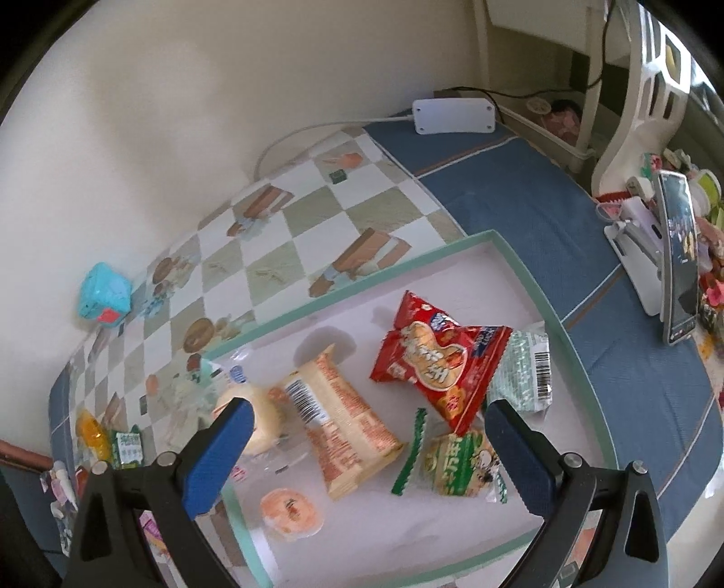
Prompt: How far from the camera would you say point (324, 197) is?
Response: 31.2 cm

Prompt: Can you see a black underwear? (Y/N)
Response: N

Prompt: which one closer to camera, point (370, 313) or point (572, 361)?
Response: point (572, 361)

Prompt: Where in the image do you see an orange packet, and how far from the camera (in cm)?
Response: (344, 425), 17.0 cm

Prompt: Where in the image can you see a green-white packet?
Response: (457, 462)

